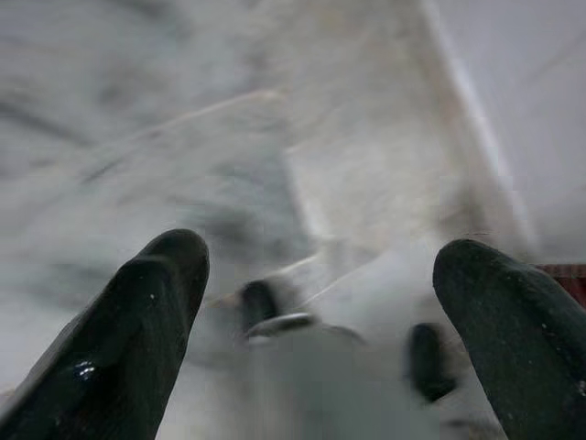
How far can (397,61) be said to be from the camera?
2.580 feet

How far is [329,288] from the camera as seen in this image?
0.66 meters

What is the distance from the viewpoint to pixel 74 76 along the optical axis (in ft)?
2.66

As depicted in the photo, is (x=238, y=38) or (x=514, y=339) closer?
(x=514, y=339)

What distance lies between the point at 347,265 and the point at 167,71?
0.54 metres

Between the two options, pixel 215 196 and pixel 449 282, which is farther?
pixel 215 196

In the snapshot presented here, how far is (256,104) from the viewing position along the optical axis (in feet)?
2.33

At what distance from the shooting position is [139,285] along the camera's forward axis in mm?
69

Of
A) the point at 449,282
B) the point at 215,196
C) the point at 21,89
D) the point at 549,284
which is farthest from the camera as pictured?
the point at 21,89

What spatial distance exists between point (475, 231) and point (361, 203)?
9.32 inches

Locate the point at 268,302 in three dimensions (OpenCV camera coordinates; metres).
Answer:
(-0.043, 0.135, 0.613)

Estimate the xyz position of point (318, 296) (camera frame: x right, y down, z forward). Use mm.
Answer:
(40, 133, 652)

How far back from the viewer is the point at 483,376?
0.267ft

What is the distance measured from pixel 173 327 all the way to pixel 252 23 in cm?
82.6

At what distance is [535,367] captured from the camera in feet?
0.21

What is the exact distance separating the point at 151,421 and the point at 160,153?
66.5cm

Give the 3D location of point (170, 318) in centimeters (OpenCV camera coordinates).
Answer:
(-2.5, 2.0, 7.6)

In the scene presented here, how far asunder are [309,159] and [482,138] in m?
0.31

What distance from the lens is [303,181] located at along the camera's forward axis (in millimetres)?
680

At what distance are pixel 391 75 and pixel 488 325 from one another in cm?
78.7

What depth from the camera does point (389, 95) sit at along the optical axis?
765mm

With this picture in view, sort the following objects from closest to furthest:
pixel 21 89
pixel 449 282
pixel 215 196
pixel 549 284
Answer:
1. pixel 549 284
2. pixel 449 282
3. pixel 215 196
4. pixel 21 89

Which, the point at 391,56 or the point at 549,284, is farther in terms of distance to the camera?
the point at 391,56
